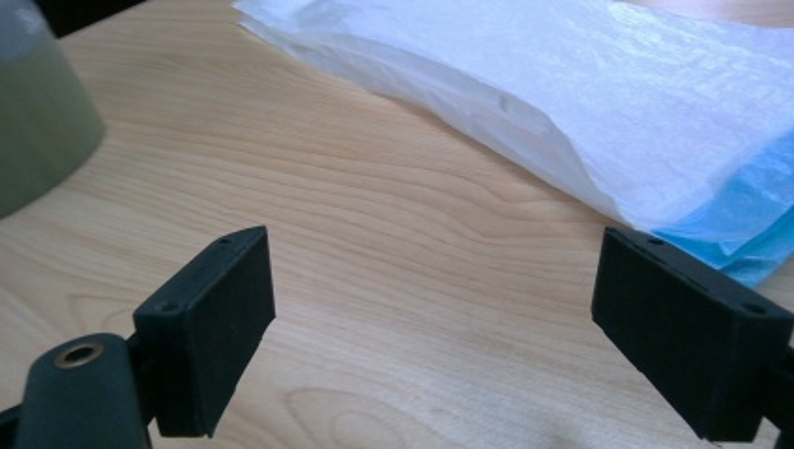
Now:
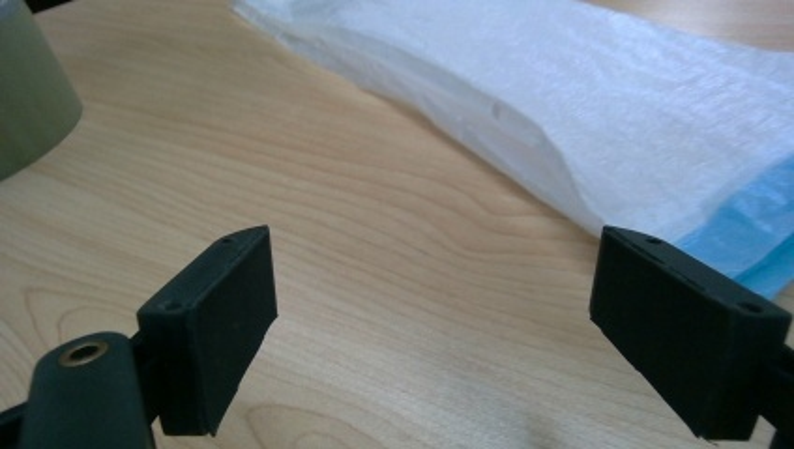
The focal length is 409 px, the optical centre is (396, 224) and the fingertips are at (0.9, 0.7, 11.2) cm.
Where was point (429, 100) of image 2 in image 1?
[437, 98]
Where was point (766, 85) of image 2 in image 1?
[768, 61]
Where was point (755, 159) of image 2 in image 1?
[760, 134]
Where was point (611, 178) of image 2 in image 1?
[619, 160]
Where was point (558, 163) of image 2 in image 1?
[567, 149]
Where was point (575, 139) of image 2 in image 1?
[582, 125]
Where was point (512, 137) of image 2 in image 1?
[520, 127]
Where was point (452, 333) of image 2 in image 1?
[474, 314]
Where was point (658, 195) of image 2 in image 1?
[666, 173]
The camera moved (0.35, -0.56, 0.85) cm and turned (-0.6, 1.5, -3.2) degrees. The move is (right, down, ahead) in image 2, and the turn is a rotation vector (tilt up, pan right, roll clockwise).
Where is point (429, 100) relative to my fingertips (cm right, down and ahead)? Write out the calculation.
Match in image 1: (437, 98)
Lens distortion: small
Corrected for the turn = (437, 98) rotated by (0.6, -1.5, 3.2) degrees = (433, 96)
Shift in x = 433 - 429 = 4 px, too small to triangulate
Depth by eye ≈ 26.5 cm
Right of the camera = (x - centre x) × depth / focal length = (429 - 396) × 26.5 / 409 = 2.1 cm
Down from the camera = (y - centre y) × depth / focal length = (100 - 224) × 26.5 / 409 = -8.0 cm
From the fingertips = (right, down, depth) - fingertips = (2.1, -8.0, 26.5) - (0.9, 0.7, 11.2) = (1.2, -8.7, 15.3) cm
Between the fingers? no
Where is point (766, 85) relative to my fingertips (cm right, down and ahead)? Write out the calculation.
Match in image 1: (768, 61)
Lens distortion: small
Corrected for the turn = (768, 61) rotated by (0.6, -1.5, 3.2) degrees = (759, 80)
Shift in x = 759 - 766 = -7 px, too small to triangulate
Depth by eye ≈ 23.7 cm
Right of the camera ≈ 21.7 cm
Down from the camera ≈ -8.1 cm
From the fingertips = (right, down, depth) - fingertips = (21.7, -8.1, 23.7) - (0.9, 0.7, 11.2) = (20.8, -8.8, 12.5) cm
Between the fingers? no
